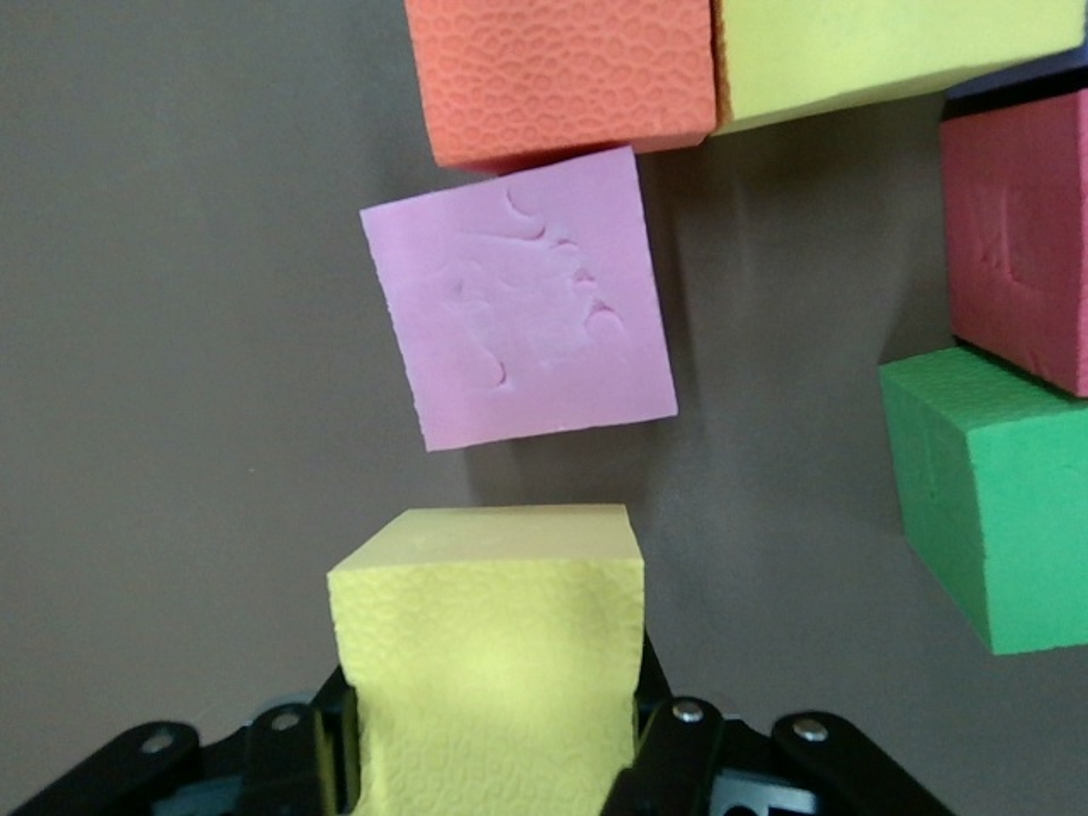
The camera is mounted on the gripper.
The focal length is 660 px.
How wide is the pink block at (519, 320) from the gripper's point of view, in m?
0.061 m.
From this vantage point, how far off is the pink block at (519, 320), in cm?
15.2 cm.
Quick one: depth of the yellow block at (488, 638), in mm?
122 mm.
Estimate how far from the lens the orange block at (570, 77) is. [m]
0.132 m.
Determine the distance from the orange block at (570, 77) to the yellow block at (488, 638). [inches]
4.4 in.
